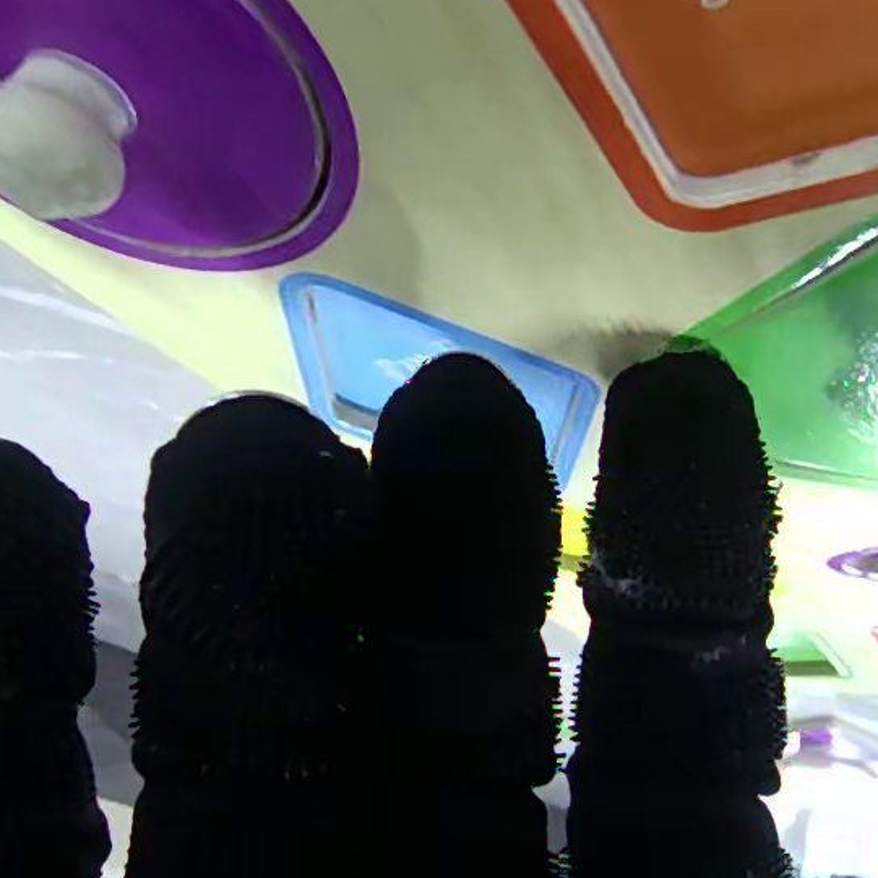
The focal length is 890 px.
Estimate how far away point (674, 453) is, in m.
0.10
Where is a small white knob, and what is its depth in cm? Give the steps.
Pixel: (46, 119)
Edge pixels: (8, 200), (100, 71)
Apparent size = √((100 − 8)² + (200 − 71)²) = 158 px
True size ≈ 1.4 cm
Distance = focal length × true size ÷ apparent size = 890 × 1.4 ÷ 158 = 7.9 cm
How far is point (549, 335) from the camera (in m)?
0.11
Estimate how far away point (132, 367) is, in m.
0.15
